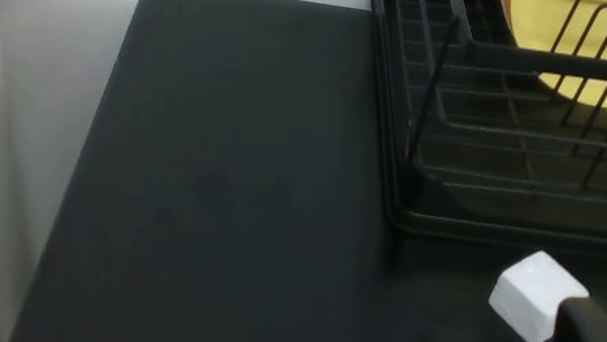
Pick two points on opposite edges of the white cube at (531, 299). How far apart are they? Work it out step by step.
Actual size ≈ 4.3 cm
Endpoints: (508, 324), (562, 266)
Size in pixels = √((562 − 508)² + (324 − 266)²) = 79 px
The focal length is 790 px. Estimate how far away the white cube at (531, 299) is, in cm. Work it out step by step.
Distance = focal length × actual size ÷ size in pixels = 790 × 4.3 ÷ 79 = 43.0 cm
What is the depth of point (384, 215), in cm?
49.9
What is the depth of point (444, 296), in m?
0.451
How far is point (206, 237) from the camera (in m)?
0.463
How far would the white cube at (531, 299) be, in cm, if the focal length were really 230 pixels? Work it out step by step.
Distance = focal length × actual size ÷ size in pixels = 230 × 4.3 ÷ 79 = 12.5 cm
